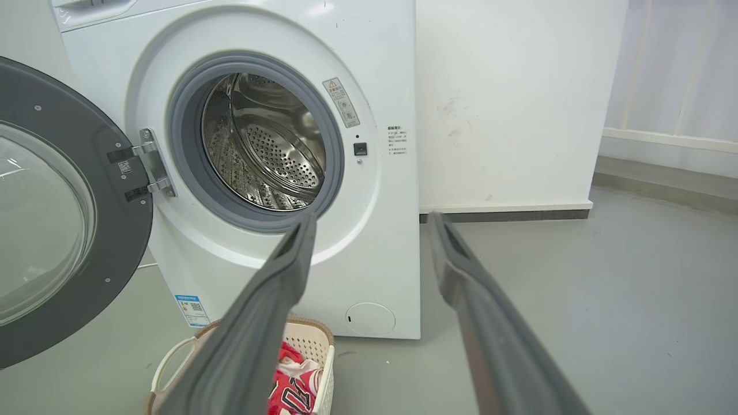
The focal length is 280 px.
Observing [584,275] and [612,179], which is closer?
[584,275]

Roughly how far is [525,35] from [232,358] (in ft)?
3.635

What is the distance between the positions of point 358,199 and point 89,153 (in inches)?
17.91

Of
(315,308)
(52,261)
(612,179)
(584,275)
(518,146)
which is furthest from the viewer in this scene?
(612,179)

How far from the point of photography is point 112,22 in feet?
1.442

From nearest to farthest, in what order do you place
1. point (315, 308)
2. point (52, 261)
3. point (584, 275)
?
1. point (52, 261)
2. point (315, 308)
3. point (584, 275)

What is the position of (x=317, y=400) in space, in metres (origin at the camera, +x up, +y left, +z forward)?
(-0.301, 0.073, 0.427)

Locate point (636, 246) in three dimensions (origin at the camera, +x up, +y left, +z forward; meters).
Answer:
(-0.142, -0.909, 0.912)

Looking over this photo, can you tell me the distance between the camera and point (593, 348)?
0.617 metres

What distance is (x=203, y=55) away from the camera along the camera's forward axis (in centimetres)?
46.3

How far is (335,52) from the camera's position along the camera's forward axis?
0.416 m

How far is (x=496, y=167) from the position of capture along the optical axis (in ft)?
3.456

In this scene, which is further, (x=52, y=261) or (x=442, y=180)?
(x=442, y=180)

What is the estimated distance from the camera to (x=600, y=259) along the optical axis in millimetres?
882

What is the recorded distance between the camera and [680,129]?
1.230m

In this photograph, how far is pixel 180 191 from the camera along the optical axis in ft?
1.919

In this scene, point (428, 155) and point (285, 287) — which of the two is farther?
point (428, 155)

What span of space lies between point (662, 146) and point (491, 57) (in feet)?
3.597

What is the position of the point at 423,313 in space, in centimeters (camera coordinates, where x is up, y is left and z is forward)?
(-29.7, -15.7, 76.8)

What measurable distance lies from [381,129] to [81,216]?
0.512 m

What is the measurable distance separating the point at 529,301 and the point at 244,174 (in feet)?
2.999

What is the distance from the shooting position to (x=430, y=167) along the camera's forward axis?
3.581 feet

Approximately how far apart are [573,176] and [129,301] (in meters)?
1.629
